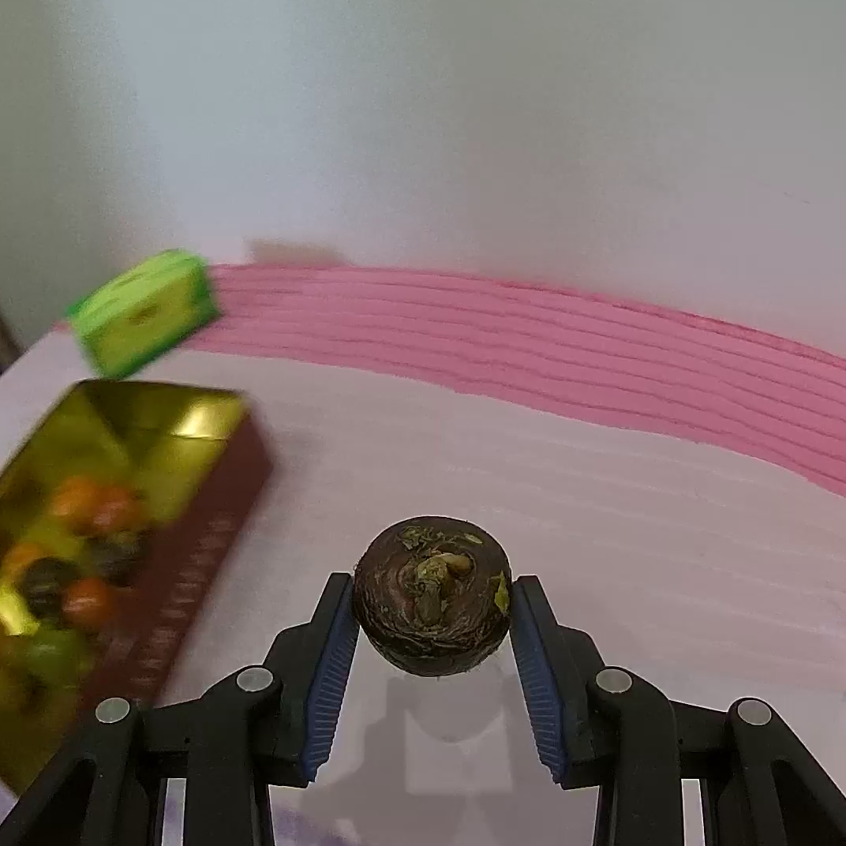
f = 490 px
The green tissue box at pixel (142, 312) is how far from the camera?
34.3 centimeters
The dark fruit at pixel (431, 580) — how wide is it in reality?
3.6 centimeters
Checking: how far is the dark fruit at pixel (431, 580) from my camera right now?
10.8 centimeters
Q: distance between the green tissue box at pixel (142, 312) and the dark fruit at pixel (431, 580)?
37.2 centimeters
